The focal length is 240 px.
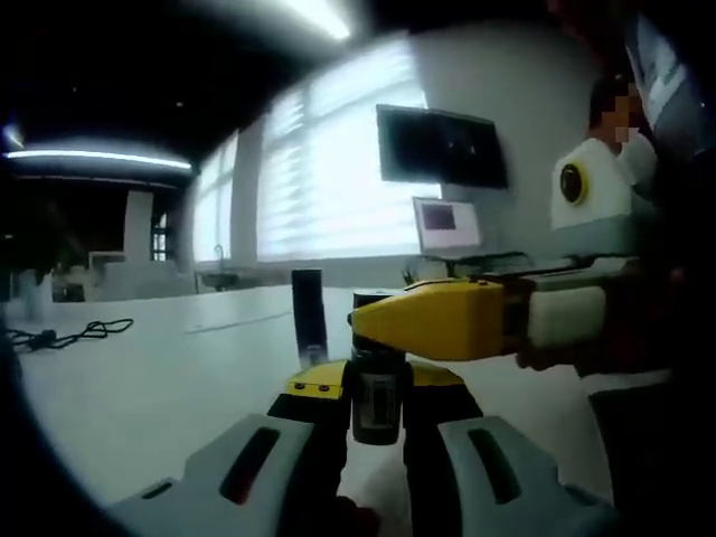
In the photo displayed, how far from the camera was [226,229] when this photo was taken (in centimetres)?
253.6

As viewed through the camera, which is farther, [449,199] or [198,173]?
[198,173]

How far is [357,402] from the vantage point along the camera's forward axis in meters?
0.10

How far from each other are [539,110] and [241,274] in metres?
2.93

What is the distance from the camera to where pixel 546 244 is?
90.7 centimetres

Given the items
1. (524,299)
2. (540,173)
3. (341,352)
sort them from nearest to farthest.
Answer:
(524,299)
(341,352)
(540,173)

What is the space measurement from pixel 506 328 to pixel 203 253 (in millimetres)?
3808

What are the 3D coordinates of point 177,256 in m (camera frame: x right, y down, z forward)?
(-3.989, -0.076, 3.844)

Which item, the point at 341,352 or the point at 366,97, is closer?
the point at 341,352

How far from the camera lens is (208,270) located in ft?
9.33

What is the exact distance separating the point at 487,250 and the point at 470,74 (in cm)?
110.5

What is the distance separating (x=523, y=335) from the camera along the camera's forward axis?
0.06 metres

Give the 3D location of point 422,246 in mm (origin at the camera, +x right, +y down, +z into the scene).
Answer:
(230, -57, 967)

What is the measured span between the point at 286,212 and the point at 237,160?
51.82 inches

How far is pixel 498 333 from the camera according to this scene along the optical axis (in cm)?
6.8

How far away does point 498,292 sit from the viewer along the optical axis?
0.07m

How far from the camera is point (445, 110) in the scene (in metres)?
1.16

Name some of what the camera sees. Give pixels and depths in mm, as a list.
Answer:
- small bottle (379,395): 94 mm
